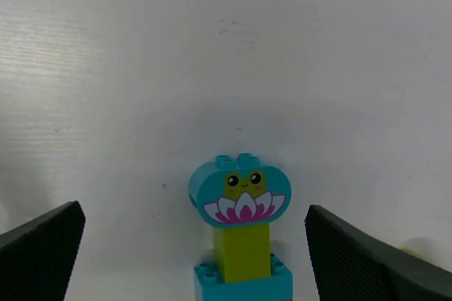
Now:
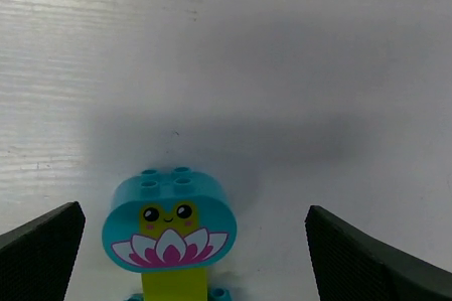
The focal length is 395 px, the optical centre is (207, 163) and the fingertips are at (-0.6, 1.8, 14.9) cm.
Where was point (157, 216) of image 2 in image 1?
[237, 182]
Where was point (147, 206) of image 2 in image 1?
[230, 175]
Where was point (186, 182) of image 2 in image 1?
[253, 160]
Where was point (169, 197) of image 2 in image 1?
[246, 168]
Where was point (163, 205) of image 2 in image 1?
[241, 173]
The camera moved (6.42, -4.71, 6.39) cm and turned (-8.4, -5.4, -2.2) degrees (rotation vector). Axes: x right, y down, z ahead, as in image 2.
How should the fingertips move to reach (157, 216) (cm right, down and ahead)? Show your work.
Same point in image 1: (237, 182)
Lens distortion: small
Corrected for the turn = (237, 182) rotated by (8.4, 5.4, 2.2) degrees = (275, 126)
Parallax in x = 275 − 157 = 118 px
Pixels from centre = 275 − 207 = 68 px
Depth = (focal length × move right − pixels from centre × move ahead) ÷ parallax = (395 × 6.42 − 68 × 6.39) ÷ 118 = (2535.9 − 434.52) ÷ 118 = 2101.38 ÷ 118 = 17.8 cm
Right of the camera = (x − centre x) × depth ÷ focal length = (157 − 207) × 17.8 ÷ 395 = -2.3 cm
Down from the camera = (y − centre y) × depth ÷ focal length = (216 − 163) × 17.8 ÷ 395 = 2.4 cm
Offset = (right, down, depth) − fingertips = (-2.3, 2.4, 17.8) − (-0.6, 1.8, 14.9) = (-1.7, 0.6, 2.9) cm
Between the fingers? no
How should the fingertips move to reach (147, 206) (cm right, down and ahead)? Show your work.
Same point in image 1: (230, 175)
Lens distortion: small
Corrected for the turn = (230, 175) rotated by (8.4, 5.4, 2.2) degrees = (269, 118)
Parallax in x = 269 − 147 = 122 px
Pixels from centre = 269 − 207 = 62 px
Depth = (focal length × move right − pixels from centre × move ahead) ÷ parallax = (395 × 6.42 − 62 × 6.39) ÷ 122 = (2535.9 − 396.18) ÷ 122 = 2139.72 ÷ 122 = 17.5 cm
Right of the camera = (x − centre x) × depth ÷ focal length = (147 − 207) × 17.5 ÷ 395 = -2.7 cm
Down from the camera = (y − centre y) × depth ÷ focal length = (206 − 163) × 17.5 ÷ 395 = 1.9 cm
Offset = (right, down, depth) − fingertips = (-2.7, 1.9, 17.5) − (-0.6, 1.8, 14.9) = (-2.1, 0.1, 2.6) cm
Between the fingers? no
